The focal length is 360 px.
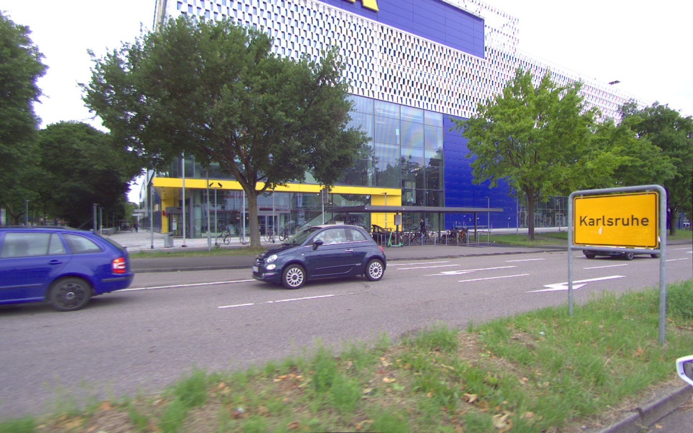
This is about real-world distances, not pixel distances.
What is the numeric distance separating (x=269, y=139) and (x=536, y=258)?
44.5ft

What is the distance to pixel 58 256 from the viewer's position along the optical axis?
6.12 meters

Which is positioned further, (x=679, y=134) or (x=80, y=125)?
(x=80, y=125)

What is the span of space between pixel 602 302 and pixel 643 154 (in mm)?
36860

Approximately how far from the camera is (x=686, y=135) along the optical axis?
136 ft

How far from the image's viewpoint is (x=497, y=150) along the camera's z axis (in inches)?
1193

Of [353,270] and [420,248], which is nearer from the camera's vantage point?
[353,270]

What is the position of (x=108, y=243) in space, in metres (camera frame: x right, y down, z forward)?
(-4.48, 0.43, 6.61)

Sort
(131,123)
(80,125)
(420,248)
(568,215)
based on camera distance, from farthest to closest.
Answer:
(80,125) → (420,248) → (131,123) → (568,215)

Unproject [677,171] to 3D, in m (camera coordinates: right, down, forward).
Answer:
(35.12, -4.90, 38.01)

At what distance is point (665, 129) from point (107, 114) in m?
53.8

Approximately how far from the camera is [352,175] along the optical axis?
53333 millimetres

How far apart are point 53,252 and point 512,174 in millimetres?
27535

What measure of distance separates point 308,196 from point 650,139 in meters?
44.8

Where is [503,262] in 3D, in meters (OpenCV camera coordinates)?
(5.85, 1.57, 13.46)

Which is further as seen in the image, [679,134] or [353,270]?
[679,134]

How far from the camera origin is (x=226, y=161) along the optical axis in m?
17.8

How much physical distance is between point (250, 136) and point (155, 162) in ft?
16.9

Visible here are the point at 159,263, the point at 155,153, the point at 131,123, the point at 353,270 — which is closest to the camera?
the point at 353,270

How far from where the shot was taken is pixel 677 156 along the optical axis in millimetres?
38069

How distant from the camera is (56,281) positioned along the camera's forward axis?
6.09m

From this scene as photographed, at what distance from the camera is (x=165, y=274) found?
415 inches

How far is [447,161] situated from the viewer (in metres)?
48.2
